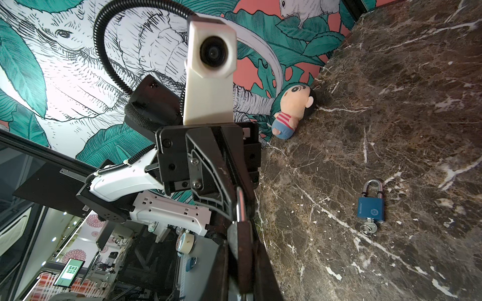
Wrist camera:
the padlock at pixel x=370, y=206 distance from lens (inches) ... 11.6
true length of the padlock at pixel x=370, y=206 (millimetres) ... 72
